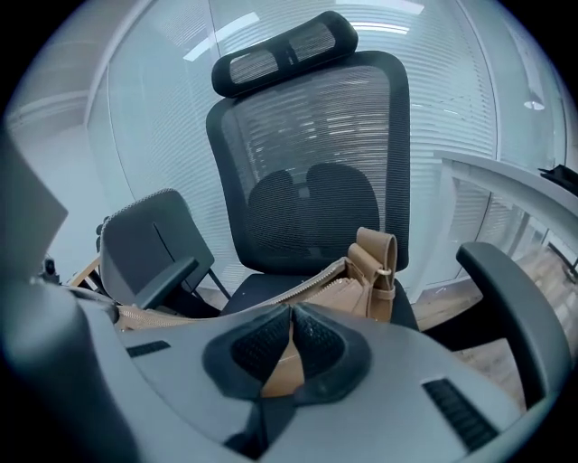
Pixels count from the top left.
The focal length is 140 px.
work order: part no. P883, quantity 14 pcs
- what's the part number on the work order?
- P883
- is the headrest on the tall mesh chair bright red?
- no, it's black
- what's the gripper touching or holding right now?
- looks like part of the tan bag
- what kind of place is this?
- an office with glass walls and blinds
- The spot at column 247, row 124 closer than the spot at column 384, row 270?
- nope
